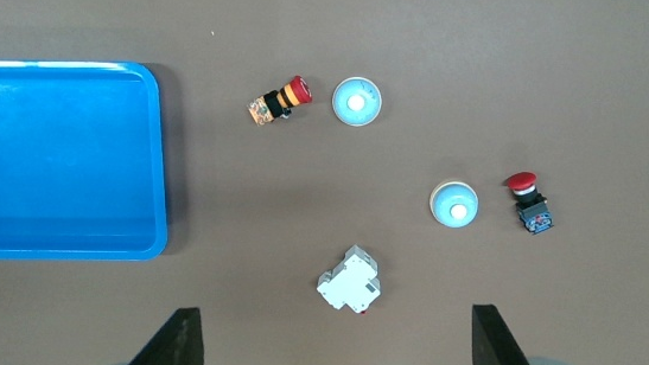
Straight-line distance, gripper fingertips to the bells located at <356, 102>?
424 millimetres.
